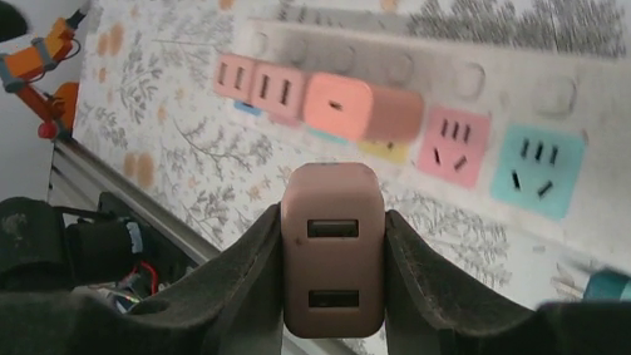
Q1. gripper aperture needed for the plug at [331, 207]? Give it in millimetres. Roughly is fine.
A1. about 24 mm

Q2. Is the power strip or the plug at [331, 207] the nearer one?
A2. the plug

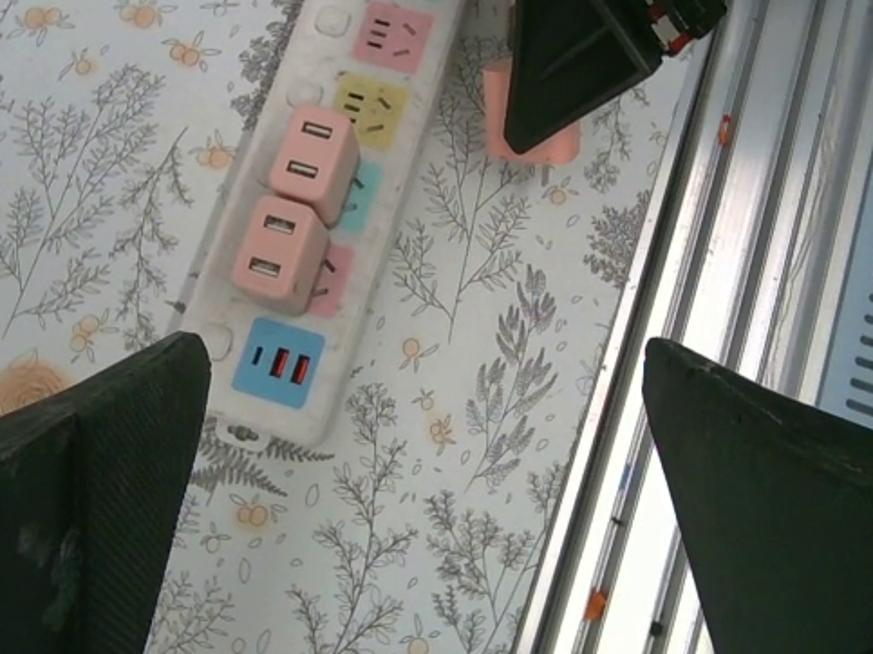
Q3. gripper aperture needed for the blue USB outlet at [281, 360]? Give it in millimetres. Roughly is fine.
A3. about 33 mm

